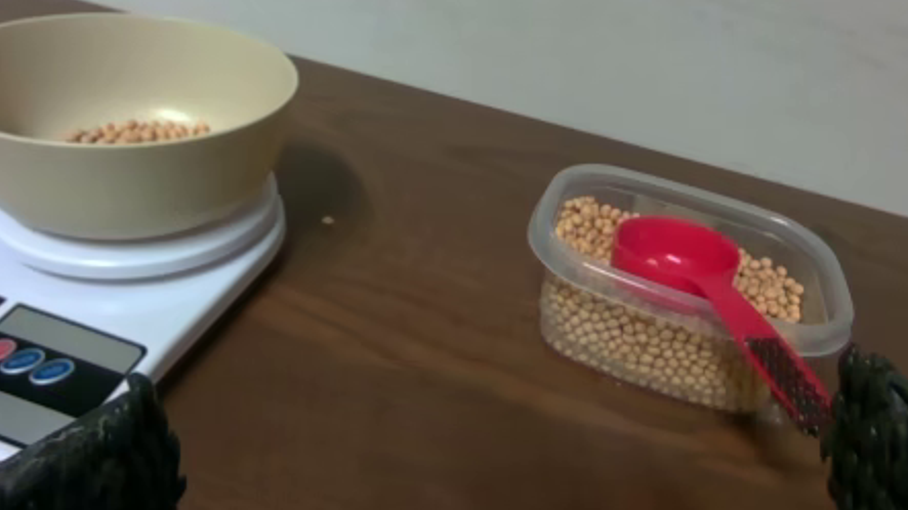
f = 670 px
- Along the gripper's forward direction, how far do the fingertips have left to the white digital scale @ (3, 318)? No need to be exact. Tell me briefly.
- About 17 cm along the axis.
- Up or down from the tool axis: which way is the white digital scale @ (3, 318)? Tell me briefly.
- You'd move down.
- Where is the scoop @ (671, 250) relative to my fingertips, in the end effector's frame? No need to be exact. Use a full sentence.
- It's 10 cm to the right, 10 cm down and 24 cm forward in the gripper's frame.
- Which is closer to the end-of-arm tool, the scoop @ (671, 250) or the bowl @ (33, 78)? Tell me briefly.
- The scoop is closer.
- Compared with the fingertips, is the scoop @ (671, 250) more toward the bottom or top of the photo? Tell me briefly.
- The scoop @ (671, 250) is nearer the top of the photo than the fingertips.
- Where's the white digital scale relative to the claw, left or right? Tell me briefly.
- left
